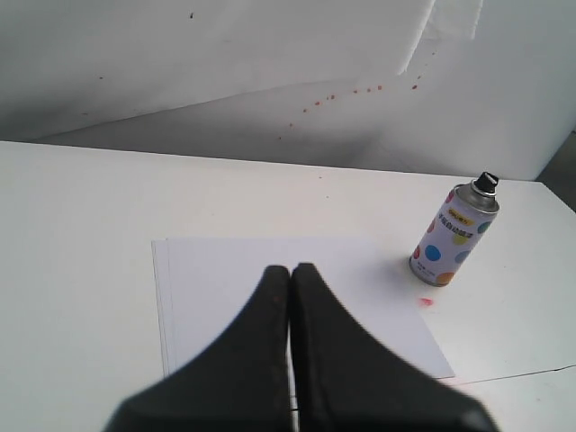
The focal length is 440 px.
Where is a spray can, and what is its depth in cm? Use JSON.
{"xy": [452, 237], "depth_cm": 56.2}
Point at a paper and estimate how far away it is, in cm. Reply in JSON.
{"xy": [208, 289], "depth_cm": 50.3}
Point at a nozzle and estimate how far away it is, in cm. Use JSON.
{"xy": [486, 183], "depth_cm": 54.5}
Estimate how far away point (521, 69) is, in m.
0.80
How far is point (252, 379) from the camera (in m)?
0.06
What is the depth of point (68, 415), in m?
0.37
